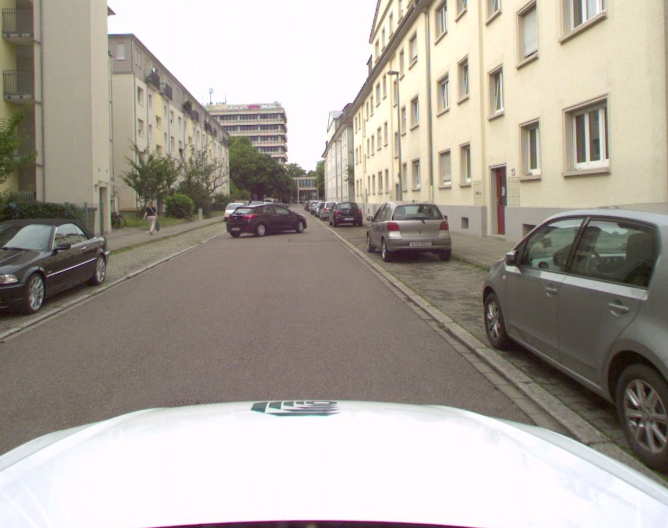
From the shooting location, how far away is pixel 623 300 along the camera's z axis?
338cm

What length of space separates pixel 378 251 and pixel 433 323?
9095mm

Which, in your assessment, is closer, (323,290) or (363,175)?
(323,290)

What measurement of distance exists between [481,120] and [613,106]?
7336 mm

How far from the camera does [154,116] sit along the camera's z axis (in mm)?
46853

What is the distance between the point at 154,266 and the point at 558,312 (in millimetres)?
11155

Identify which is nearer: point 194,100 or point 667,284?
point 667,284

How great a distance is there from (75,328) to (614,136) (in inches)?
401

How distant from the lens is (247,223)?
2240cm

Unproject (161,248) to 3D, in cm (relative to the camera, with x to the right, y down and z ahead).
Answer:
(-619, -55, 1820)

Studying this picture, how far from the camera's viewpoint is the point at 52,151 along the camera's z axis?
72.4 feet

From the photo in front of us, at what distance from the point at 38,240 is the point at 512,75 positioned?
12960 millimetres

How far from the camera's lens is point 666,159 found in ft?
30.4

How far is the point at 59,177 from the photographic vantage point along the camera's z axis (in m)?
22.3

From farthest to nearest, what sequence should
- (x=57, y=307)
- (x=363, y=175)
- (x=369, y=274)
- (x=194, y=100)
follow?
1. (x=194, y=100)
2. (x=363, y=175)
3. (x=369, y=274)
4. (x=57, y=307)

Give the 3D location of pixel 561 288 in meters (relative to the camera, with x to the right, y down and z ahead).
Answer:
(1.64, 0.16, 4.07)

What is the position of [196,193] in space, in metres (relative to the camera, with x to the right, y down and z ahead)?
(-14.04, -7.04, 51.53)

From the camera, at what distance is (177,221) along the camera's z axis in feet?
115

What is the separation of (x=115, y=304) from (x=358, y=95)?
3885cm

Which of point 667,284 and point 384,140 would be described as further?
point 384,140

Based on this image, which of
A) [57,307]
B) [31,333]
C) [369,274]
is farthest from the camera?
[369,274]

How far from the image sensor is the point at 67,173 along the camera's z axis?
22.2 metres

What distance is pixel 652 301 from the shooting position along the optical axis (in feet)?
10.5
